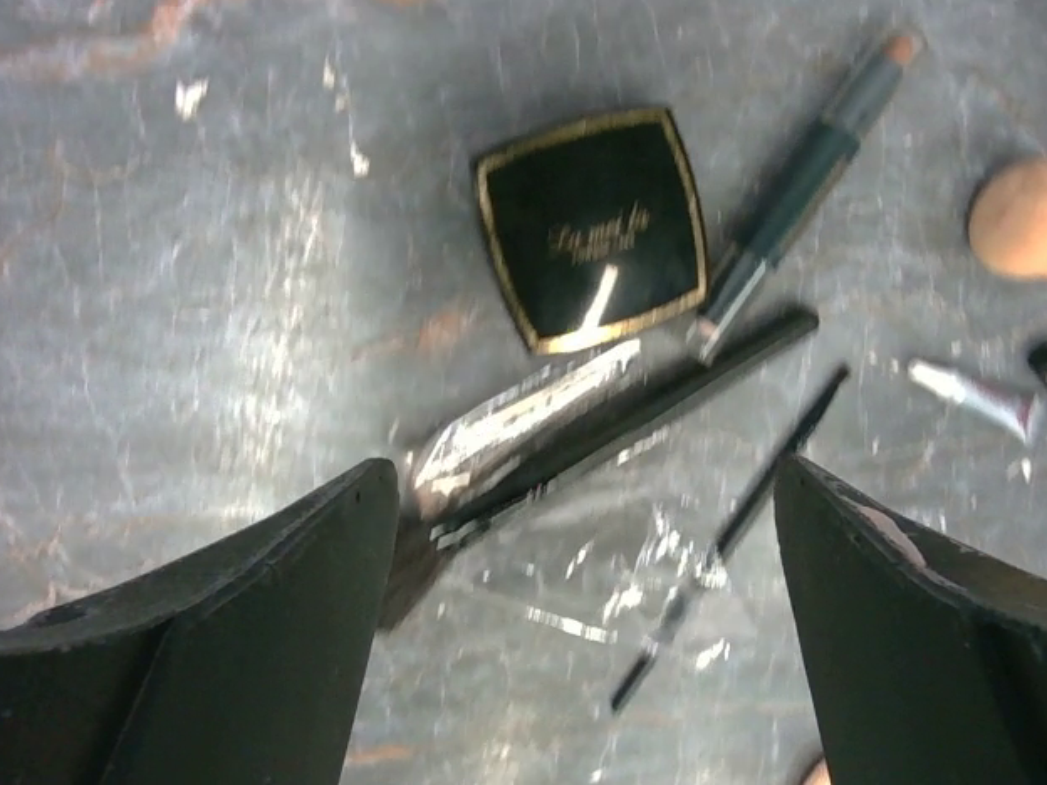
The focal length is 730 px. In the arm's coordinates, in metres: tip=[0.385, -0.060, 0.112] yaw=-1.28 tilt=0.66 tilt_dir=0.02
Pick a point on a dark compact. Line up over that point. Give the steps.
Dark compact: pixel (593, 222)
Spot straight below the gripper: (525, 367)
Gap right in the picture ≈ 0.020 m
Gap up in the picture ≈ 0.048 m
Picture right, in the arm's axes = (cos(yaw), sin(yaw)) = (cos(-1.28), sin(-1.28)) = (0.287, -0.958)
Picture up, in the arm's axes = (-sin(yaw), cos(yaw)) = (0.958, 0.287)
Move = gap right * picture right + gap up * picture up = 0.020 * (0.287, -0.958) + 0.048 * (0.958, 0.287) = (0.052, -0.005) m
Target = tip + move = (0.385, -0.060) + (0.052, -0.005) = (0.437, -0.065) m
Length of the move = sqrt(0.052^2 + (-0.005)^2) = 0.052 m
Lined up to begin with (within 0.02 m)? 0.052 >= 0.02, so no
